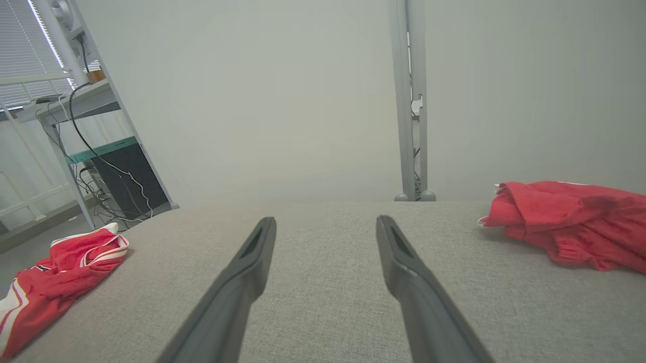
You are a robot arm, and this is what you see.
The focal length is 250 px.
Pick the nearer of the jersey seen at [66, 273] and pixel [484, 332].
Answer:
pixel [484, 332]
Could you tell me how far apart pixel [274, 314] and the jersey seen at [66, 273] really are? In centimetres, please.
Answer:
33.0
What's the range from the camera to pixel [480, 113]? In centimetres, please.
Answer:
57.1
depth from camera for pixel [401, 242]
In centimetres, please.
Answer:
9.1
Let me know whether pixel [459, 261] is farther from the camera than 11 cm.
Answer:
Yes
